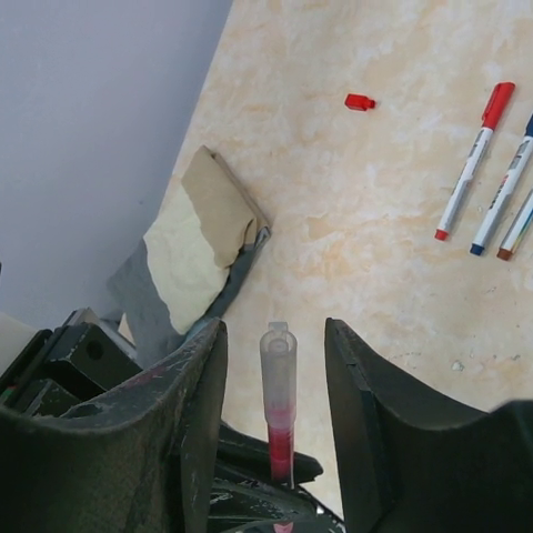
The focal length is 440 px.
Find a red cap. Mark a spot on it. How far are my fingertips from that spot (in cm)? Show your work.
Where the fingertips would meet: pixel (277, 329), depth ≈ 14.9 cm
Red cap: pixel (502, 93), depth ≈ 35.6 cm
Forward = object depth - fingertip depth = 35.6 - 14.9 = 20.7 cm
Right of the fingertips ≈ 18.0 cm
Down from the fingertips ≈ -16.5 cm
Distance = √(forward² + right² + down²) = √(20.7² + 18.0² + (-16.5)²) = 32.0 cm
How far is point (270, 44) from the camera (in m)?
0.593
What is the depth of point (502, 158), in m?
0.355
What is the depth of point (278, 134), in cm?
54.2
